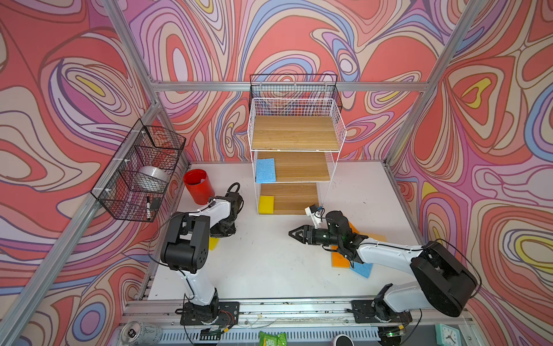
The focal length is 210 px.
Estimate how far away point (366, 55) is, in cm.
86.8
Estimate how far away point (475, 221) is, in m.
0.717
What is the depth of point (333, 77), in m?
0.928
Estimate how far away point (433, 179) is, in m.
0.920
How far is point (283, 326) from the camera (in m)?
0.720
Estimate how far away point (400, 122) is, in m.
1.104
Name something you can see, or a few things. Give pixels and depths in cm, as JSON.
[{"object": "aluminium frame post", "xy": [467, 14], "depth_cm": 74.0}, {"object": "silver drink can", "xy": [138, 333], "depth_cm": 58.6}]
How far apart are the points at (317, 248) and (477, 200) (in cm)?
58.5
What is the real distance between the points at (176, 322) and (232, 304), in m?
0.193
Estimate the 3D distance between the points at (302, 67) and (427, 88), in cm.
56.0
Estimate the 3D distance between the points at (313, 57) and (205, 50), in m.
0.438
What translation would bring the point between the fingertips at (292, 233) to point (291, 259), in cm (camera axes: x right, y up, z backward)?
-0.3, -11.8, -5.1
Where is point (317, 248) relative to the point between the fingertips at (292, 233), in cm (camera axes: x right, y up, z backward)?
11.1, -8.4, -8.0
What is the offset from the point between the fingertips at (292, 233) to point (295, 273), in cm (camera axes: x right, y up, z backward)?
1.4, -16.4, -1.8
